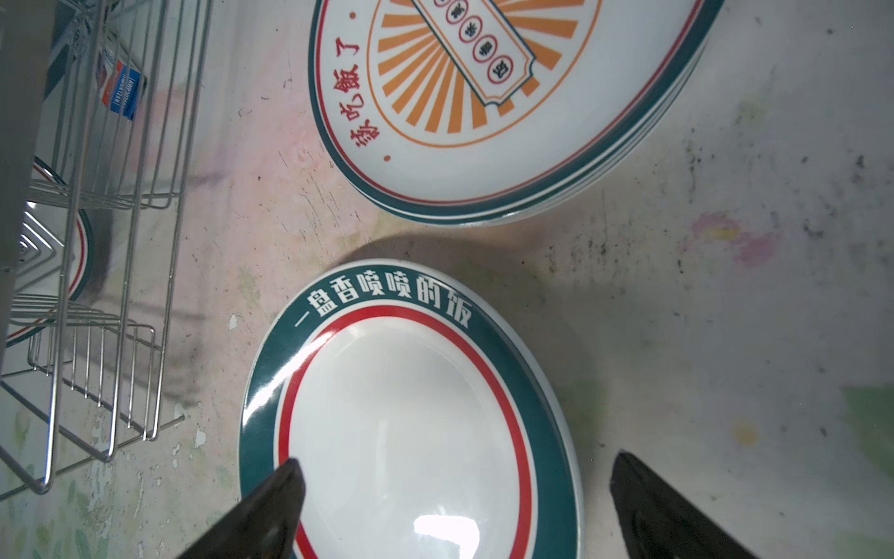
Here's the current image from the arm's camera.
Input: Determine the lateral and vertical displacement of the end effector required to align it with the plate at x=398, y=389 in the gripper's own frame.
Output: Left 0.029 m, down 0.036 m.
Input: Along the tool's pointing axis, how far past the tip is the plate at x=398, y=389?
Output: About 0.073 m.
